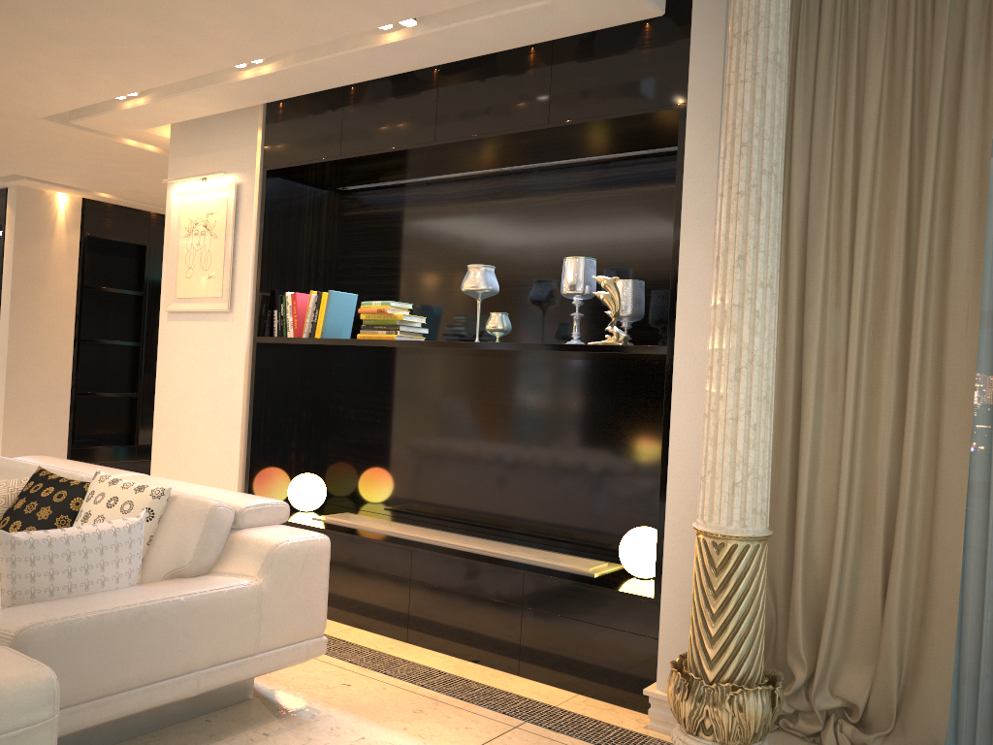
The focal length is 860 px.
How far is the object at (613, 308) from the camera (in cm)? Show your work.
Endpoints: (609, 276), (608, 344)
True size ≈ 28.3 cm
Size in pixels = √((609 - 608)² + (344 - 276)²) = 68 px
Distance from the camera = focal length × true size / size in pixels = 860 × 28.3 / 68 = 357.9 cm
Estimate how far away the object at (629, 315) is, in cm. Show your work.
Endpoints: (627, 279), (627, 344)
True size ≈ 28.7 cm
Size in pixels = 344 - 279 = 65 px
Distance from the camera = focal length × true size / size in pixels = 860 × 28.7 / 65 = 379.7 cm
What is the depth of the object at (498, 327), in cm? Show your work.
Endpoints: (498, 312), (498, 342)
True size ≈ 14.2 cm
Size in pixels = 342 - 312 = 30 px
Distance from the camera = focal length × true size / size in pixels = 860 × 14.2 / 30 = 407.1 cm
